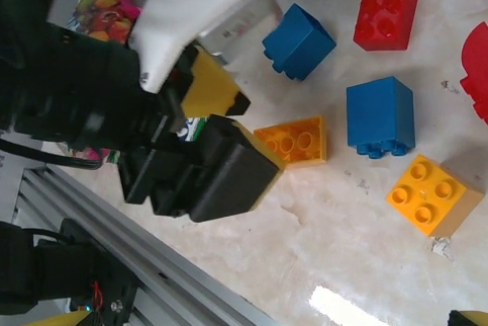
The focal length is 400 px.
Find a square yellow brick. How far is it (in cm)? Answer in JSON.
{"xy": [433, 194], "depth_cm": 20.2}
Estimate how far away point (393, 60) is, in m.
0.269
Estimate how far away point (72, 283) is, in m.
0.451
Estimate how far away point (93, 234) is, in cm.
51.0
